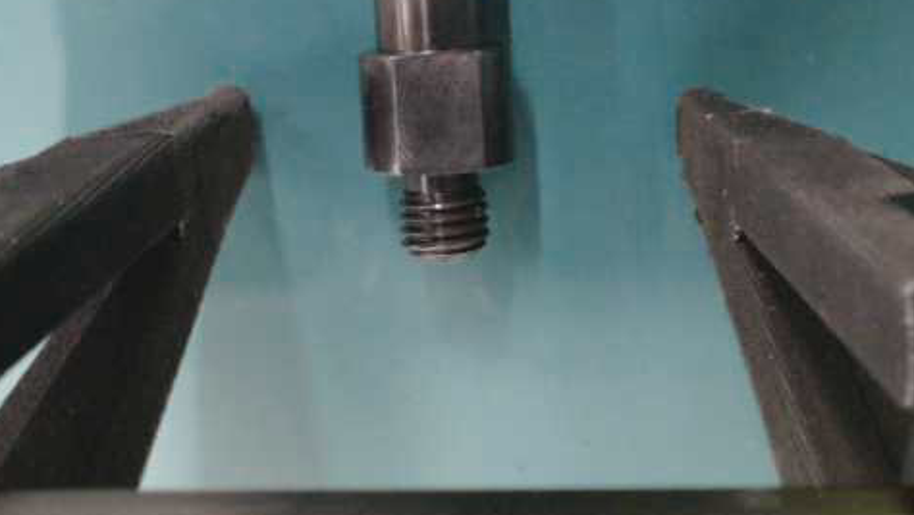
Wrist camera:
Can you estimate how wide the dark threaded shaft near x=440, y=205 actually is? No need to be exact. Say it as you would aloud.
One centimetre
